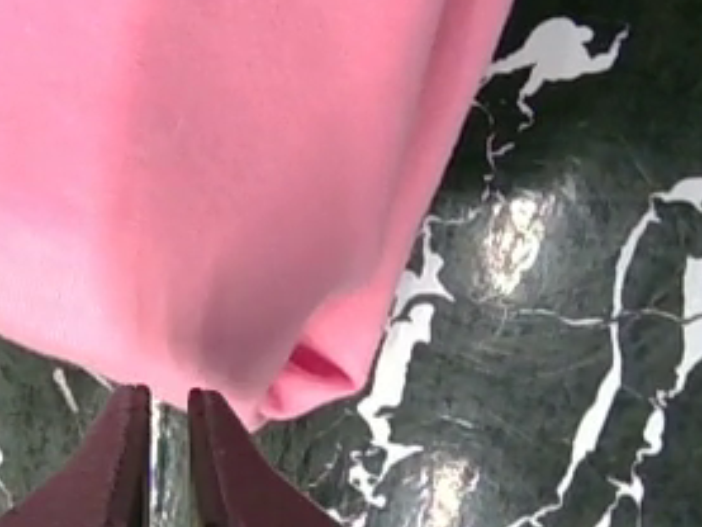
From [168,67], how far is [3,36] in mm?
25

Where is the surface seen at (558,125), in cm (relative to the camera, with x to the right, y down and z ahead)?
(3.0, -2.0, 15.4)

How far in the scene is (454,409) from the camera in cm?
18.5

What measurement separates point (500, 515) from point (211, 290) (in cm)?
8.2

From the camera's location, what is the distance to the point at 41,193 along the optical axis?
14.4 cm

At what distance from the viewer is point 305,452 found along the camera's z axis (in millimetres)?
198

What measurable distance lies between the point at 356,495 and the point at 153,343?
68mm

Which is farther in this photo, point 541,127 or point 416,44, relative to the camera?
point 541,127

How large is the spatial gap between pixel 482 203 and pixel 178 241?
0.163ft

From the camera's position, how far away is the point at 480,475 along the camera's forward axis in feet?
0.631

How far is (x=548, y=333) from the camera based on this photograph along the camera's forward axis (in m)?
0.173

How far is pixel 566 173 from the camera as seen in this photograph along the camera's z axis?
0.519ft

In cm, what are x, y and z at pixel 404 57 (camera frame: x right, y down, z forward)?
(0.7, -2.7, 13.5)

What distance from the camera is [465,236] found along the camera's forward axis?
0.167 m

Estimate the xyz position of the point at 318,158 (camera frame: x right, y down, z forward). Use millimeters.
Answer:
(-5, -15, 141)

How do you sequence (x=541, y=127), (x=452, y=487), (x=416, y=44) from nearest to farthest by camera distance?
(x=416, y=44)
(x=541, y=127)
(x=452, y=487)

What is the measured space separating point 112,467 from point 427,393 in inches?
3.50

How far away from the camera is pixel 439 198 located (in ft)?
0.539

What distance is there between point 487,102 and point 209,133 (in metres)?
0.043

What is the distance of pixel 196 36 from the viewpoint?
0.135 m

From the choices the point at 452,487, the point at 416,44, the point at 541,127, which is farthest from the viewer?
the point at 452,487

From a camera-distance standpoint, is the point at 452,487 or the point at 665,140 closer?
the point at 665,140
